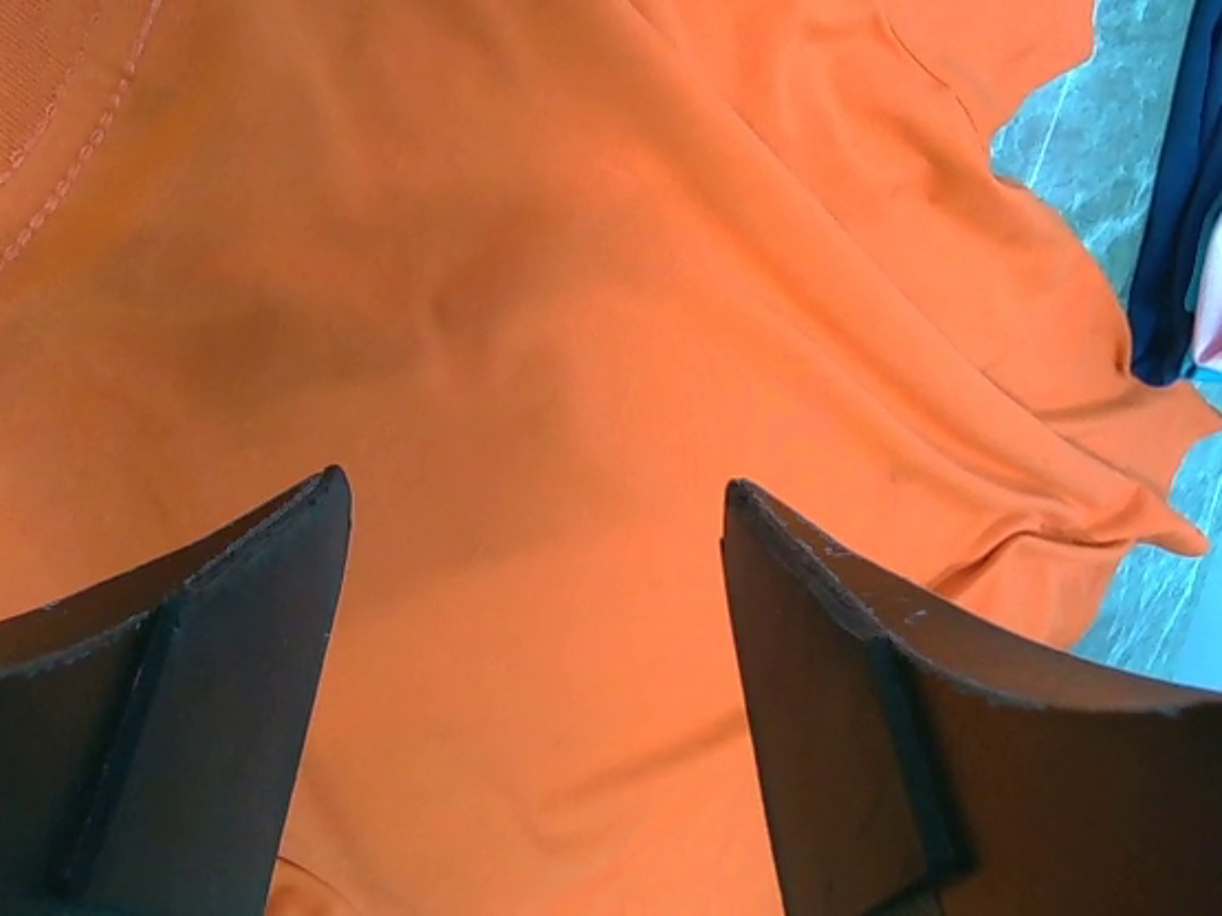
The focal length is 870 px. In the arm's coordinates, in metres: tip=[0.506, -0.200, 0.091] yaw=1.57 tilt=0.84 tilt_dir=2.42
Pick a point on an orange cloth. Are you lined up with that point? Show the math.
Orange cloth: at (553, 194)
Spot straight below the gripper: (366, 395)
Gap right in the image ≈ 0.051 m
Gap up in the image ≈ 0.046 m
Image right, in the arm's axes = (cos(yaw), sin(yaw)) = (cos(1.57), sin(1.57)) = (0.001, 1.000)
Image up, in the arm's axes = (-sin(yaw), cos(yaw)) = (-1.000, 0.001)
Move = gap right · image right + gap up · image up = 0.051 · (0.001, 1.000) + 0.046 · (-1.000, 0.001) = (-0.046, 0.051) m
Target = tip + move = (0.506, -0.200) + (-0.046, 0.051) = (0.460, -0.149) m
Length of the move = √((-0.046)² + 0.051²) = 0.069 m
Lined up (within 0.02 m)? 0.069 ≥ 0.02, so no
